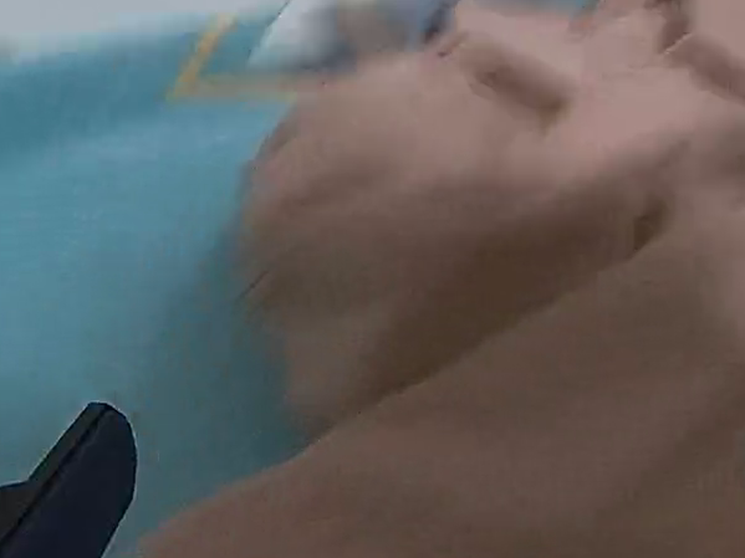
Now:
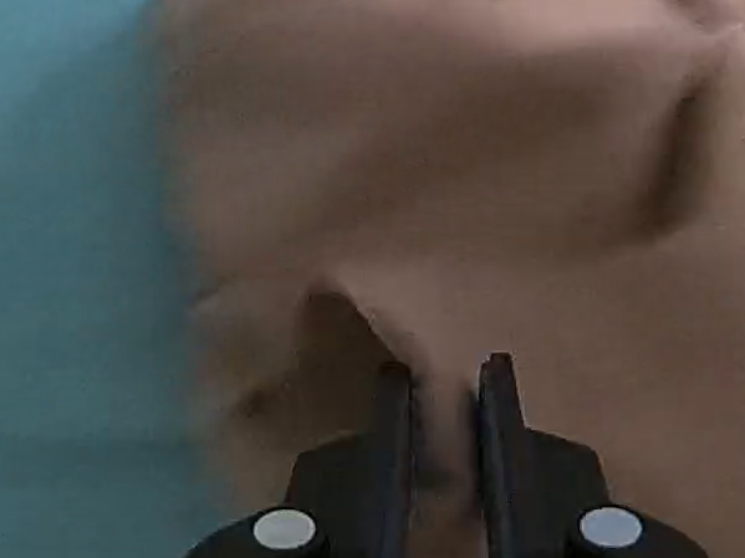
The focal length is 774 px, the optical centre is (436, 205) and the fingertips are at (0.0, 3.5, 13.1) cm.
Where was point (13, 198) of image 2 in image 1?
[150, 400]
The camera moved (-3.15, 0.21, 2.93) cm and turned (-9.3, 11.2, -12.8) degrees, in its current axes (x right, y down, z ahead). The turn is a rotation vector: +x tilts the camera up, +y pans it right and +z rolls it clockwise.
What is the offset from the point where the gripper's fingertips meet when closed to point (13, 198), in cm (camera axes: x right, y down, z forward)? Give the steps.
Match in image 1: (150, 400)
Lens distortion: too large to triangulate
Depth by eye ≈ 20.9 cm
Right of the camera ≈ -12.8 cm
Down from the camera ≈ -0.2 cm
From the fingertips = (right, down, depth) − fingertips = (-12.8, -0.2, 20.9) − (0.0, 3.5, 13.1) = (-12.8, -3.7, 7.8) cm
Between the fingers? no
